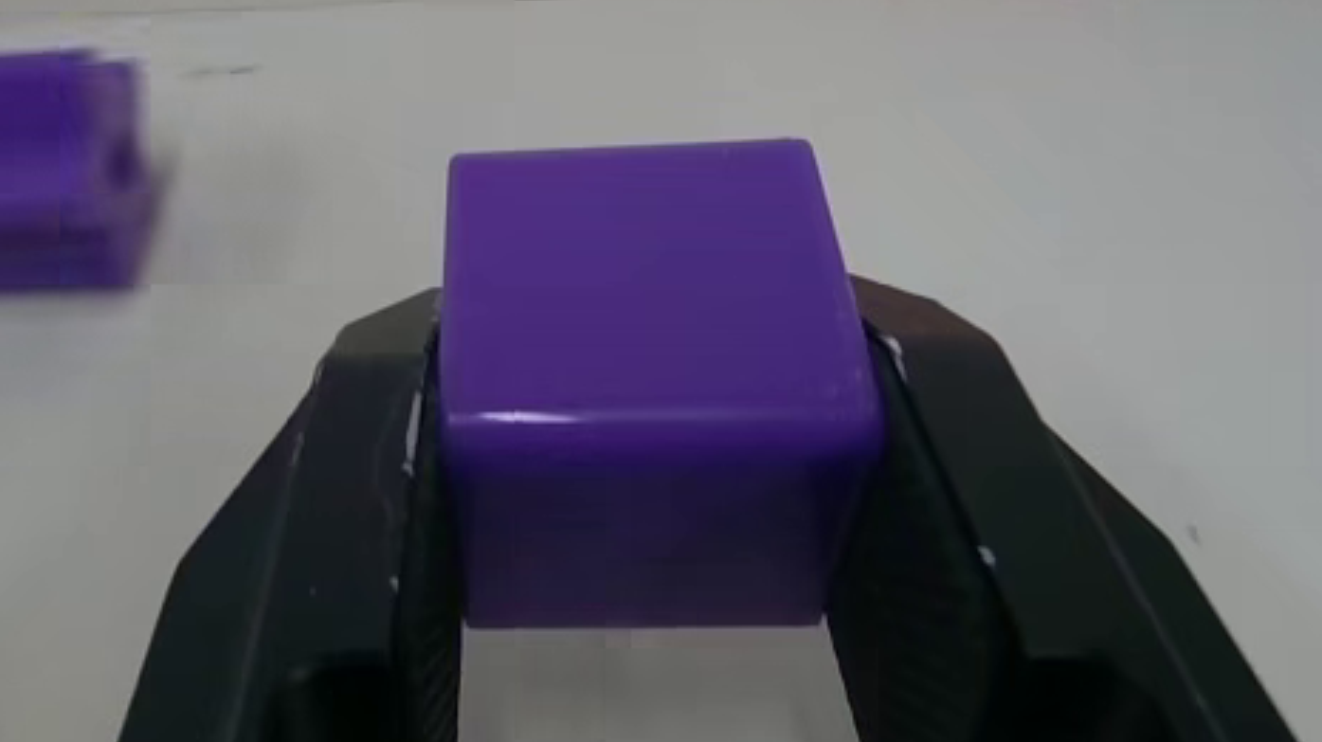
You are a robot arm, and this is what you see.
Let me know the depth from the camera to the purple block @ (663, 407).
0.071 m
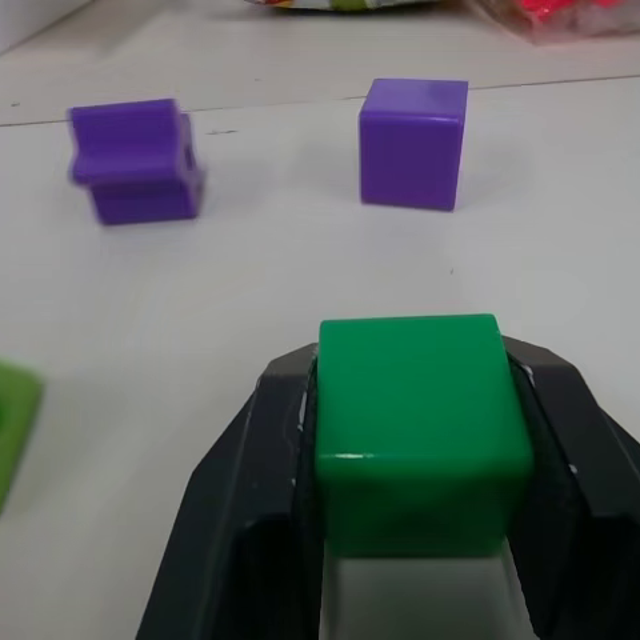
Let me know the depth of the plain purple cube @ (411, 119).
0.148 m
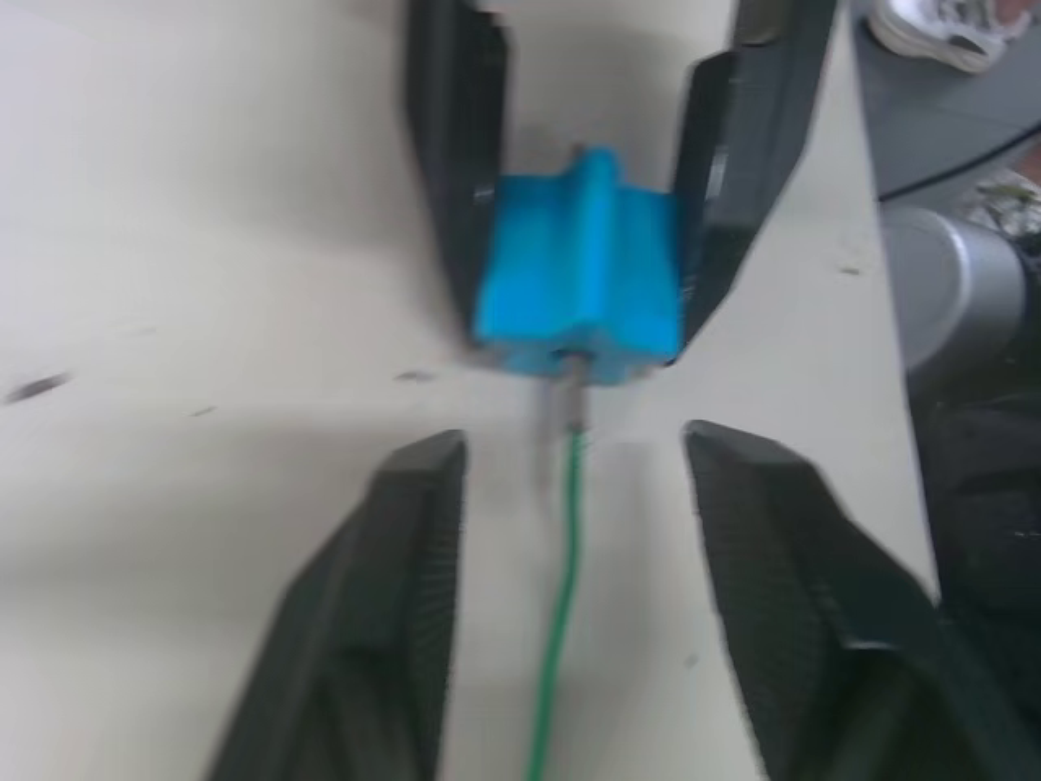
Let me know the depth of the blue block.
0.092 m
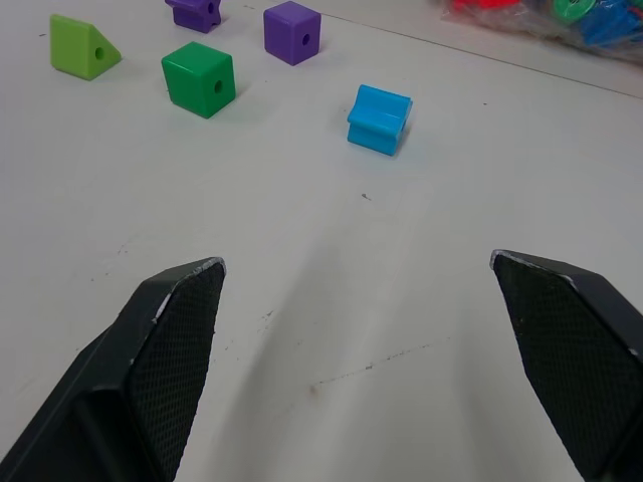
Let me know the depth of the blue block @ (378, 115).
0.224 m
